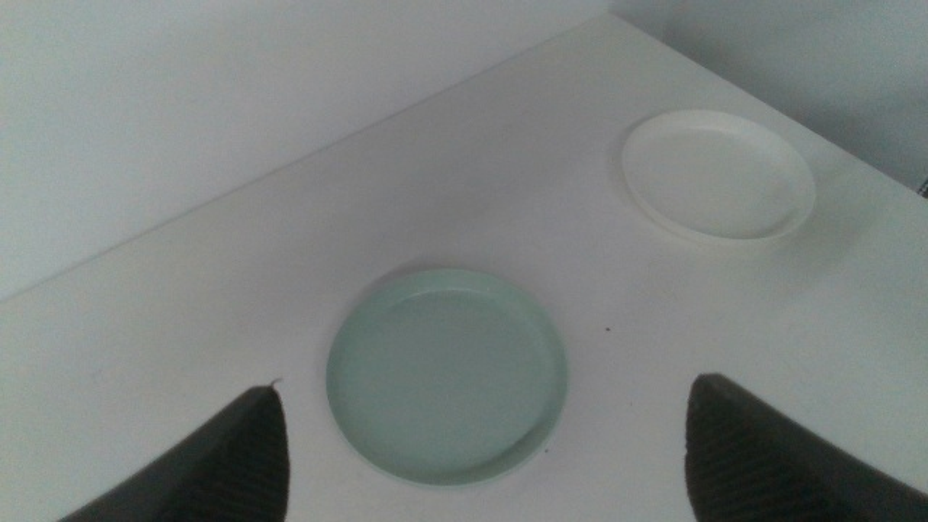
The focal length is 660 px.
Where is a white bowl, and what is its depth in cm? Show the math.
Location: (715, 176)
Endpoints: (622, 175), (811, 175)
Size in the image = 811 - 622 = 189 px
True size ≈ 18.8 cm
Depth = focal length × true size / size in the image = 660 × 18.8 / 189 = 65.7 cm
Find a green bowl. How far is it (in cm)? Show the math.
Location: (445, 373)
Endpoints: (326, 377), (566, 377)
Size in the image = 566 - 326 = 240 px
True size ≈ 19.1 cm
Depth = focal length × true size / size in the image = 660 × 19.1 / 240 = 52.5 cm
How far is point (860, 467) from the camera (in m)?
0.09
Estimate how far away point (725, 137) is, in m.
0.72
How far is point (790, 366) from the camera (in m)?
0.55
